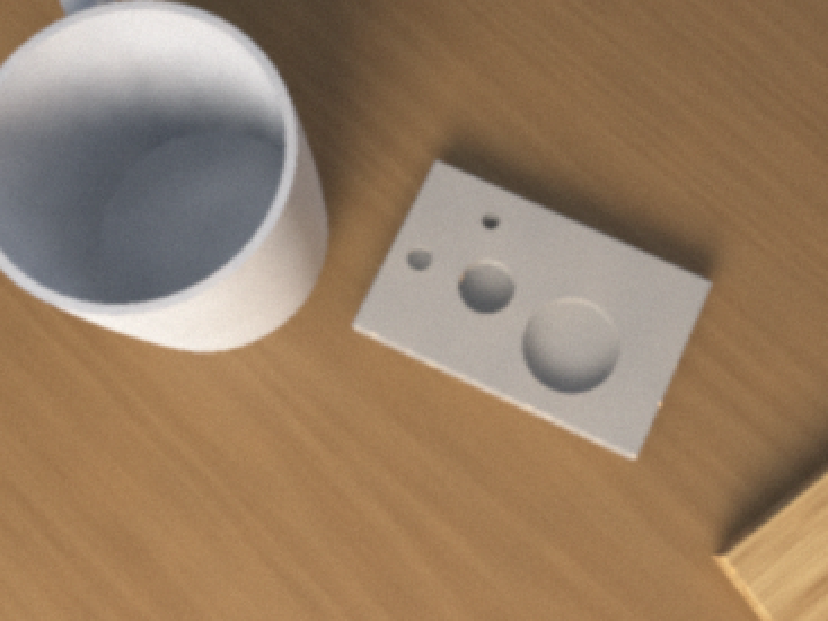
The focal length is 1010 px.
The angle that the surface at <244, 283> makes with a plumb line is 1 deg.
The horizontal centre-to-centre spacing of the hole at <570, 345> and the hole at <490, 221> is 5 centimeters.
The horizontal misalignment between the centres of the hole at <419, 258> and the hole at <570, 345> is 6 centimeters.
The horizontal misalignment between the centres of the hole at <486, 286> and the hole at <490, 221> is 2 centimeters.
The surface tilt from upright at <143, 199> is 90 deg.
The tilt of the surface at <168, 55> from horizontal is 88 deg.
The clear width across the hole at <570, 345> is 3 centimeters.
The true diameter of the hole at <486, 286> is 2 centimeters.
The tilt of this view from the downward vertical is 13 deg.
